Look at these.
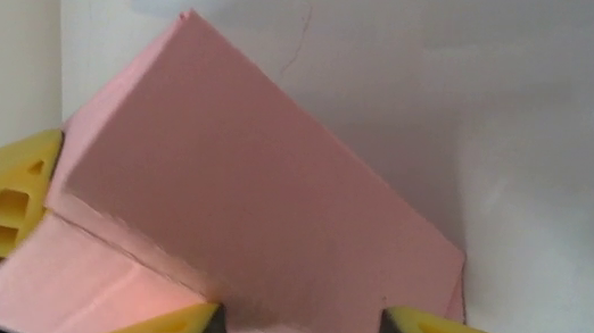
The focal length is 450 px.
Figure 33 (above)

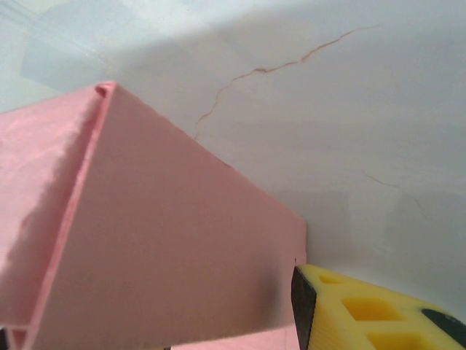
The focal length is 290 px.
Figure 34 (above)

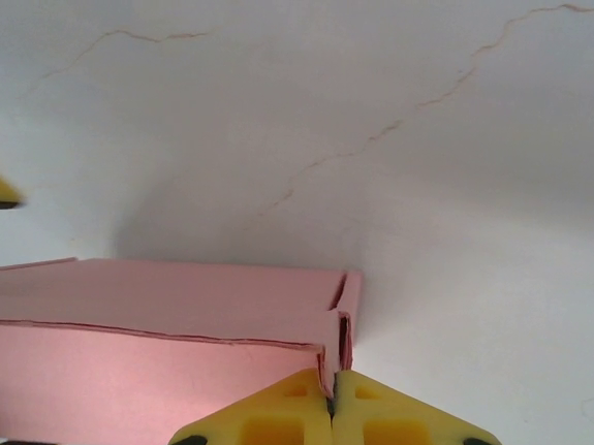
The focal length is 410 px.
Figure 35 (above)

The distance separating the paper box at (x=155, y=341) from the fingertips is 0.046 m.
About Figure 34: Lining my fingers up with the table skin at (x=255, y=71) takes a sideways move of 0.010 m right.
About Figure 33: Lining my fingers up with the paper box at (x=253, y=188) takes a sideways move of 0.010 m left.
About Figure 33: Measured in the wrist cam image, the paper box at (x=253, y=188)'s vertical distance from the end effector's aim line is 0.028 m up.
